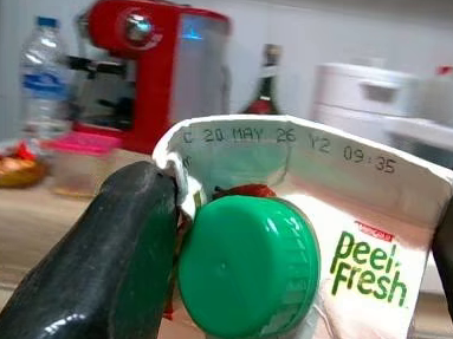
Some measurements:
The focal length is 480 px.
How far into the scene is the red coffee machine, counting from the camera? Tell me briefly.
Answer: I'd estimate 85.4 centimeters.
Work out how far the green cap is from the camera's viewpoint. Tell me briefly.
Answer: I'd estimate 8.4 centimeters.
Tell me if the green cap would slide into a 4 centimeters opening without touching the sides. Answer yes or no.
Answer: Yes.
